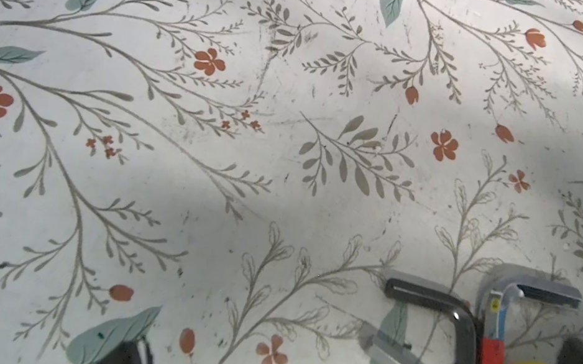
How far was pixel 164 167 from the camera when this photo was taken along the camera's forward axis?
0.196 m

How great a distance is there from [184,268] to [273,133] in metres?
0.068

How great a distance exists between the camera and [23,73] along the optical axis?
0.655 feet

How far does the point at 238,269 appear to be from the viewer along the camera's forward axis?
18.8cm

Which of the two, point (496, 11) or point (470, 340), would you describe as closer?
point (470, 340)

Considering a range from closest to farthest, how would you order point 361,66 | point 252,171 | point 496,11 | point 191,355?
point 191,355
point 252,171
point 361,66
point 496,11

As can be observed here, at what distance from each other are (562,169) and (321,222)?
143mm

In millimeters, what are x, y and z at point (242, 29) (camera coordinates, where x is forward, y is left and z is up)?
(219, 25, 76)

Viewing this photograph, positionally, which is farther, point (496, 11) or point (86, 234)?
point (496, 11)

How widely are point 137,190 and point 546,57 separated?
243 millimetres

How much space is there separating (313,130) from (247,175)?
0.127 feet

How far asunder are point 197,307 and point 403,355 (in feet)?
0.282

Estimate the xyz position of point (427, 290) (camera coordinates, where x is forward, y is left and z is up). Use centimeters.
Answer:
(18.9, -6.2, -4.5)

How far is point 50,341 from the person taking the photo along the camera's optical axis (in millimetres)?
175

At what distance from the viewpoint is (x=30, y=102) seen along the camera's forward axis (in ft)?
0.645

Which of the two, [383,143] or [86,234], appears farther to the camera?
[383,143]

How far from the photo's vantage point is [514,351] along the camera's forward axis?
0.191 m

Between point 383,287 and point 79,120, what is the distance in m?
0.152

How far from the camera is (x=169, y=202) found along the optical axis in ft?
0.630

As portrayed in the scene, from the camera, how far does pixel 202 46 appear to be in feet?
0.702

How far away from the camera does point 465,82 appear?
0.228m

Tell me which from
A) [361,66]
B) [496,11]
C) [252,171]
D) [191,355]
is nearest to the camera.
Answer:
[191,355]

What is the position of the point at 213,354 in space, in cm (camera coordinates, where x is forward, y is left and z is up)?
(17.9, 2.8, -6.1)
